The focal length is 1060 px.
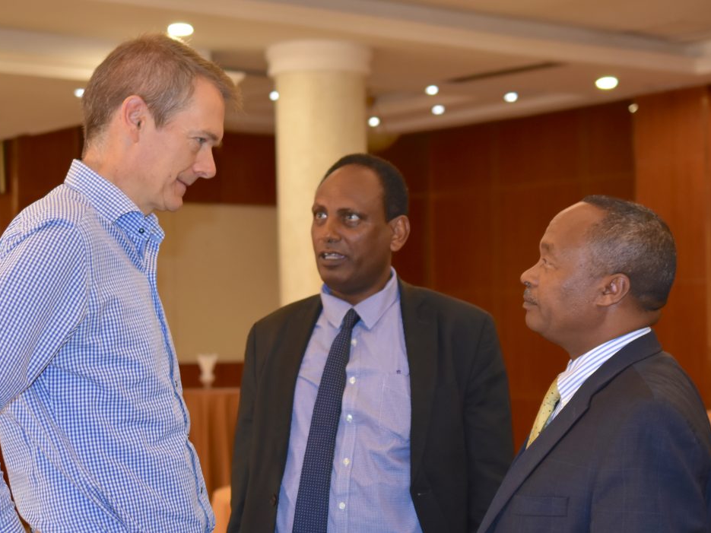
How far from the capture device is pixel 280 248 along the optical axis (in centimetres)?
847

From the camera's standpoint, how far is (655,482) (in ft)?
6.07

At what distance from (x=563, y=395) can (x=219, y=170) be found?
11010 mm

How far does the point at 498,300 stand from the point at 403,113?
2.52m

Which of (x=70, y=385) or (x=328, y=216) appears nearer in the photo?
(x=70, y=385)

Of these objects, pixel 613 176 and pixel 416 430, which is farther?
pixel 613 176

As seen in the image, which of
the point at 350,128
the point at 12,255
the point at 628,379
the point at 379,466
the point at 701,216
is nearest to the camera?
the point at 12,255

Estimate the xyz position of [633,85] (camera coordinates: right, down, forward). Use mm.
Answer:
(2743, -1789, 10403)

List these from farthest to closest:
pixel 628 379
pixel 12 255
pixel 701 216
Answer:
pixel 701 216 > pixel 628 379 > pixel 12 255

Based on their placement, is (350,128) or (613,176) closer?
(350,128)

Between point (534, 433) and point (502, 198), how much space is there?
10669 mm

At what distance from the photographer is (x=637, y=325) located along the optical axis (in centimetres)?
218

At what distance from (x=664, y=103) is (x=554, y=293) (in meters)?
9.12

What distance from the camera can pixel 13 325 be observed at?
162 cm

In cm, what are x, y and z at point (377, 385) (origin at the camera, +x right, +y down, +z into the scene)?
(6, 31, 276)

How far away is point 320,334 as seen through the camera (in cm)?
293

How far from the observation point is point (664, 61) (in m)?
9.57

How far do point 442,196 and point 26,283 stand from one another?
473 inches

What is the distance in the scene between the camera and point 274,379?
2899 mm

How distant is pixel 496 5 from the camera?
819 centimetres

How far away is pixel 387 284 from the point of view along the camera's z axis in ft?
9.62

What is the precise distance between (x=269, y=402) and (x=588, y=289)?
1.03m

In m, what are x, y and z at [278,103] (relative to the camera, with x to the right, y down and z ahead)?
(-0.62, -1.31, 8.48)
